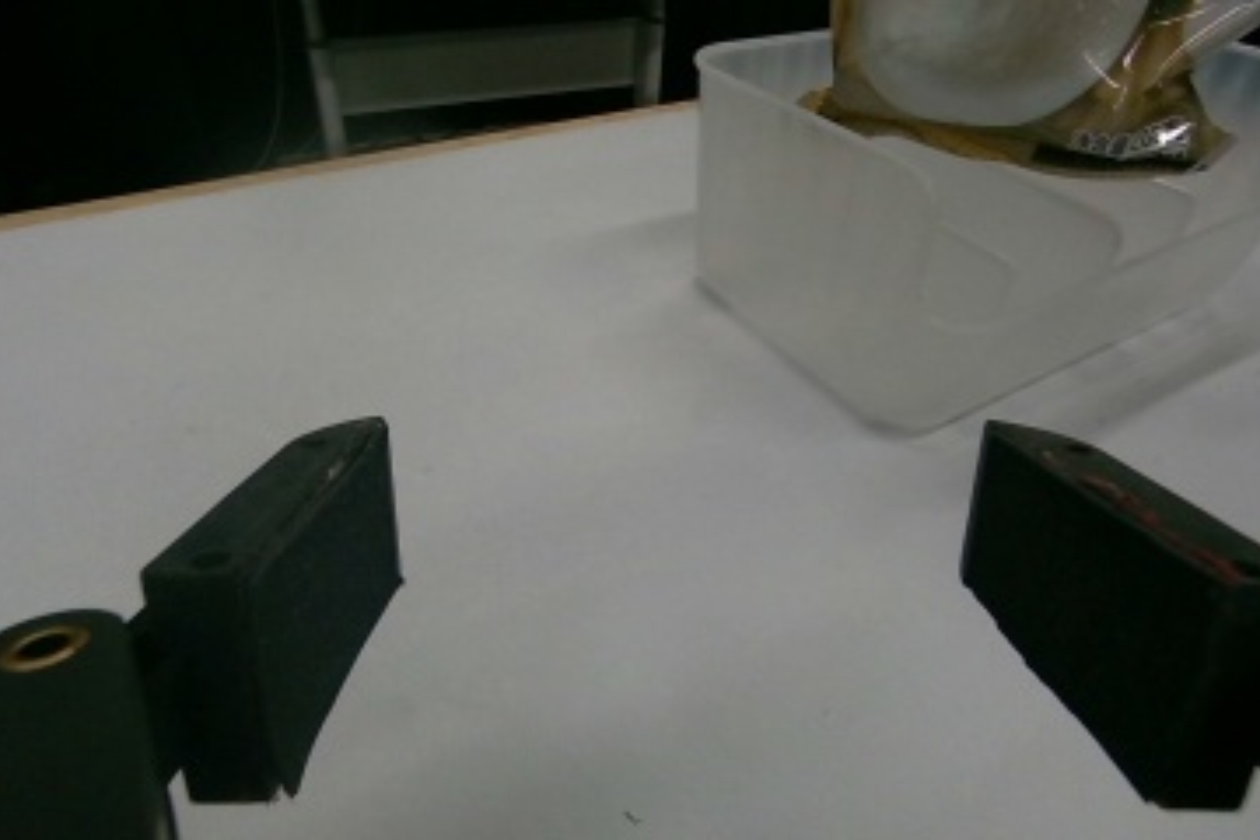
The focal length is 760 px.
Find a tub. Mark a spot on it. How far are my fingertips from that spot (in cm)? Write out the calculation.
Where the fingertips would meet: at (678, 463), depth ≈ 11.2 cm
Tub: at (918, 264), depth ≈ 21.9 cm
Ahead = object depth - fingertip depth = 21.9 - 11.2 = 10.7 cm
Right of the fingertips ≈ 8.0 cm
Down from the fingertips ≈ -5.1 cm
Total distance = sqrt(ahead^2 + right^2 + down^2) = sqrt(10.7^2 + 8.0^2 + (-5.1)^2) = 14.3 cm
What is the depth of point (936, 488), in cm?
24.2
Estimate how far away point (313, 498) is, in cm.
7.4
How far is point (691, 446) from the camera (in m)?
0.252
